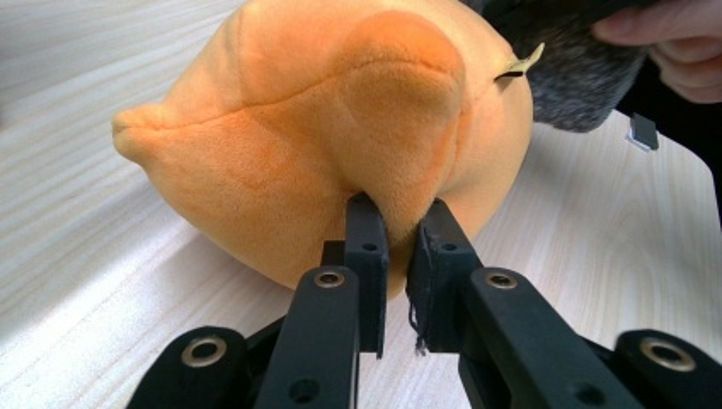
the point at (482, 111) z distance from camera (centimetres): 9.8
the point at (281, 116) z distance from camera (centimetres): 9.5
the point at (664, 166) z distance from camera (centimetres): 29.6
the point at (196, 203) z distance from camera (centimetres): 10.5
the point at (562, 184) z distance from camera (centimetres): 24.8
